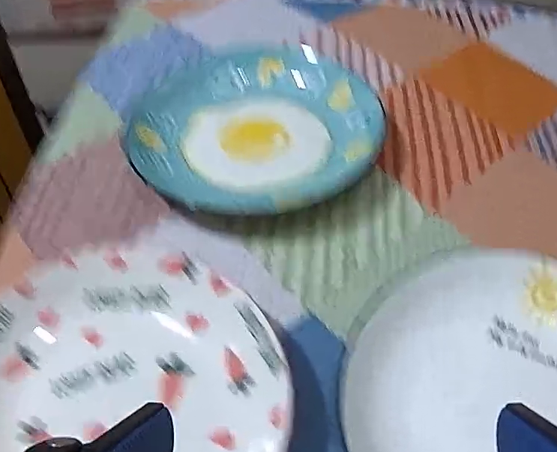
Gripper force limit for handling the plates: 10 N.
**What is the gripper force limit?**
The gripper force limit is 10 N.

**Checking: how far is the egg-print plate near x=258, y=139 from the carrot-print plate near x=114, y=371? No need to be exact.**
Roughly 21 cm.

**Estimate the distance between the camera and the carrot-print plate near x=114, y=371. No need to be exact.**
That's 31 cm.

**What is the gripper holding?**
The gripper does not appear to be holding anything.

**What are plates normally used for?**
They are used for serving and eating food.

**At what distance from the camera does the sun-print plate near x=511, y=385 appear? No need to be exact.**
Close to 30 cm.

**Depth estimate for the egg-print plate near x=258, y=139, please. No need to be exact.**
Somewhere near 43 cm.

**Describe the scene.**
Three decorated plates sit on a table covered with a colorful patchwork-patterned cloth. One is teal with a fried egg design, and the other two are white with printed designs. Dark gripper fingertips show at the bottom edge of the slightly blurry view.

